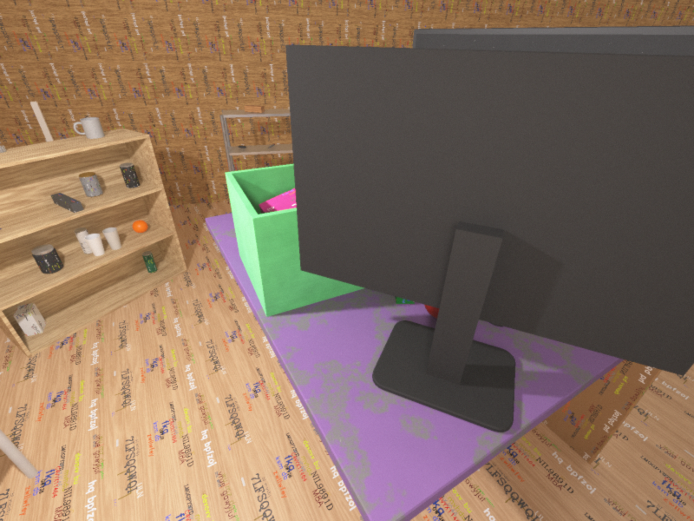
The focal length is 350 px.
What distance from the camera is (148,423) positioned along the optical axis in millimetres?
1339

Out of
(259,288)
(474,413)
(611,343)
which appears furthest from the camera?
(259,288)

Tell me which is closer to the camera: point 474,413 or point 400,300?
point 474,413

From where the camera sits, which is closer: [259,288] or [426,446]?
[426,446]

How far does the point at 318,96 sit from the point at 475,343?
493 mm

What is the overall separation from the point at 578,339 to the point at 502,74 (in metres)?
0.351

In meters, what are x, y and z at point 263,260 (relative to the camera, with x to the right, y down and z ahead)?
(-0.153, 0.001, 0.634)

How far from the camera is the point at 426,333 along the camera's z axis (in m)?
0.656

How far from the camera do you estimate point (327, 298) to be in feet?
2.470

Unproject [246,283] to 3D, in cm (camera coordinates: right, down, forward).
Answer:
(-23.1, 5.3, 79.7)

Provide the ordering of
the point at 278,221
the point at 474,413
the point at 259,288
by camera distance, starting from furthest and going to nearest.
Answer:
1. the point at 259,288
2. the point at 278,221
3. the point at 474,413

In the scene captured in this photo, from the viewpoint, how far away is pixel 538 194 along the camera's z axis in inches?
15.71

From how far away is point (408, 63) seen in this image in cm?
38.8

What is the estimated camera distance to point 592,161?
0.363 m

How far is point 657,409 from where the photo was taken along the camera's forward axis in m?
1.427

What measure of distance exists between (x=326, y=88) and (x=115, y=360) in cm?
169.4

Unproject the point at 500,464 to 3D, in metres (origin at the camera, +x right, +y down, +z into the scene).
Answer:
(0.544, 0.723, 1.231)

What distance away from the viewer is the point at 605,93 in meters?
0.332

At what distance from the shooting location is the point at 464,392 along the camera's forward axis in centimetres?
54.9

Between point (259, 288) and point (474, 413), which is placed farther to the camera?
point (259, 288)

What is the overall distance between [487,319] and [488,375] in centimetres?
12.7

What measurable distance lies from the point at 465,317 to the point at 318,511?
97.3 cm

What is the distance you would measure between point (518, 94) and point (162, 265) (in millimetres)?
2330
